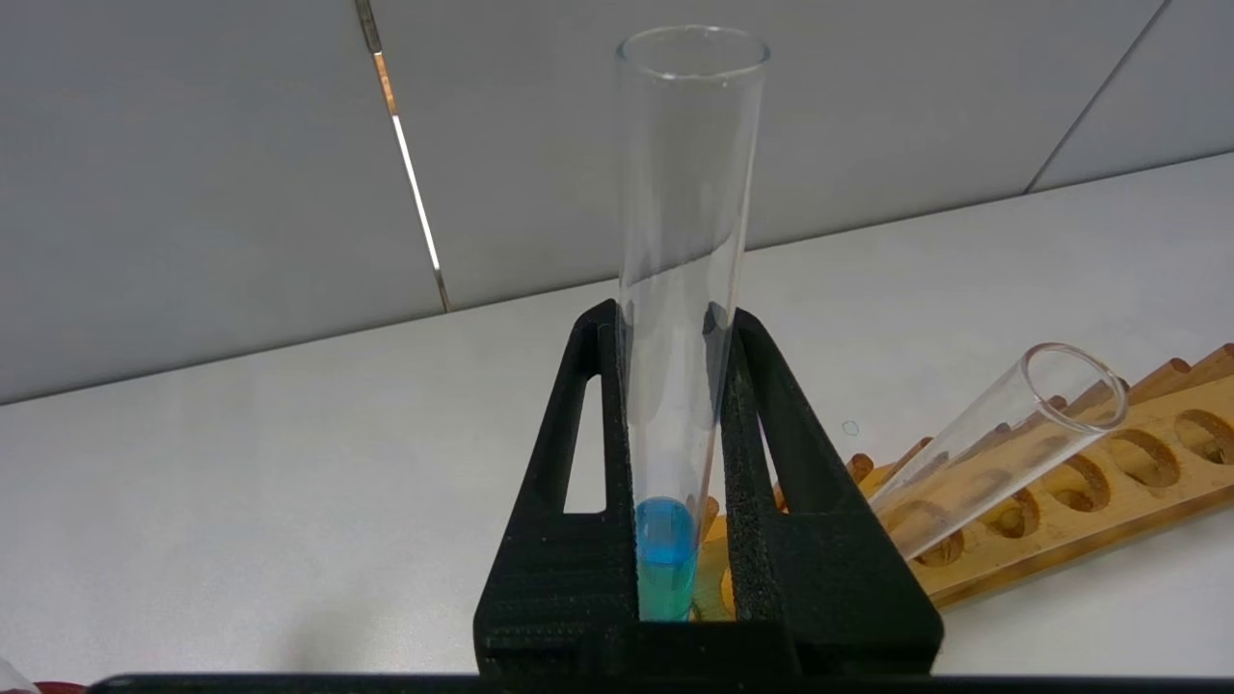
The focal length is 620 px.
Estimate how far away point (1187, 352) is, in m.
0.354
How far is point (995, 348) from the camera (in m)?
0.353
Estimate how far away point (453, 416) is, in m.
0.319
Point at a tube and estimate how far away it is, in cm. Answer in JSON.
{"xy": [991, 444], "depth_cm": 12.1}
